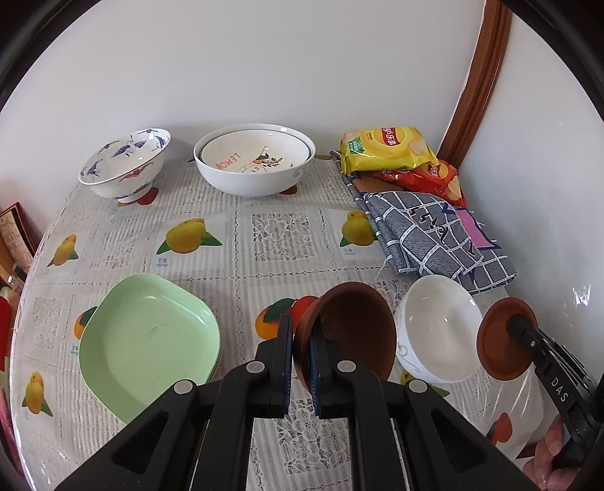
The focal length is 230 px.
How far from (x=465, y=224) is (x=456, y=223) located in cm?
2.4

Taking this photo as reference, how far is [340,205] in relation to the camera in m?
0.370

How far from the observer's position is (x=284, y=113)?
1.312ft

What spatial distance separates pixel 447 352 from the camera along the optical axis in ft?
0.767

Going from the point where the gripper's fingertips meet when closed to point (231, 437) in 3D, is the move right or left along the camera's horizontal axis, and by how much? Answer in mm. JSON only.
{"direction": "left", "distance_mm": 17}

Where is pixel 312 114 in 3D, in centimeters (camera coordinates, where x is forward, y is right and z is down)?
(41.2, 2.9, -30.9)

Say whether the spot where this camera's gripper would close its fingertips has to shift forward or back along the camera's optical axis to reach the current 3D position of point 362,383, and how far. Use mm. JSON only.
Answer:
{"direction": "back", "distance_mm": 64}

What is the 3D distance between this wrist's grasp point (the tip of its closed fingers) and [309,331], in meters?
0.030

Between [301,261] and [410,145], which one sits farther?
[410,145]

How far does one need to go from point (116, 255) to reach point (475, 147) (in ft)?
2.654

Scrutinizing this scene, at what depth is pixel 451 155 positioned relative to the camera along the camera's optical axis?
0.502 m

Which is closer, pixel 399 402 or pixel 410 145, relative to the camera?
pixel 399 402

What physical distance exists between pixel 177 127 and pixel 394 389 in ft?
1.672

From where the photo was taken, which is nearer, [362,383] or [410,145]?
[362,383]

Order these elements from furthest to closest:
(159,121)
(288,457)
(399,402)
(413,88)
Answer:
(413,88) > (159,121) > (288,457) > (399,402)

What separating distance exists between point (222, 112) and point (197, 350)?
16.43 inches

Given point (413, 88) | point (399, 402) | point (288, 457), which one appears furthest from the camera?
point (413, 88)

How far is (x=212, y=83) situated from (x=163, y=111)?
11.1 centimetres

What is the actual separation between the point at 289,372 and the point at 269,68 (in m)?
0.470

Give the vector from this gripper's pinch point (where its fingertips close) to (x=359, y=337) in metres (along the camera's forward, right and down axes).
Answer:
(0.000, 0.037, 0.010)

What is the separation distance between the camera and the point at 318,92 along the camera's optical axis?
37.5 cm

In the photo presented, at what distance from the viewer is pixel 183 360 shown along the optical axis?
18.8cm

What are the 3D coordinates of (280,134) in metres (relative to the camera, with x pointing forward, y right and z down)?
(0.388, -0.033, -0.241)

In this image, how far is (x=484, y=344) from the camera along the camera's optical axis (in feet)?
0.442

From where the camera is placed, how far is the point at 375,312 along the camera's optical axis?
12.8 centimetres

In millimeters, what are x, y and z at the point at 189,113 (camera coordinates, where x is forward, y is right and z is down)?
(347, -211, -292)

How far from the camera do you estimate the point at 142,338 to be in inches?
7.46
